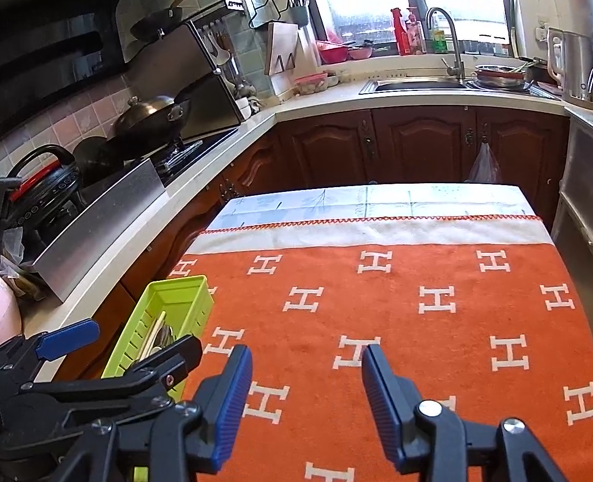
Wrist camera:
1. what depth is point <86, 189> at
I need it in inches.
25.8 inches.
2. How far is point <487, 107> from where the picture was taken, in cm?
The depth is 76.1 centimetres.
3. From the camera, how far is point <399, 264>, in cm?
Approximately 39.2 centimetres.
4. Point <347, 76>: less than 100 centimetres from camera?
no
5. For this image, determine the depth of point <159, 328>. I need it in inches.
I'd say 15.9 inches.
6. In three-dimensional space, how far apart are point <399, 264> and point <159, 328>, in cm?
It's about 36.8 centimetres.
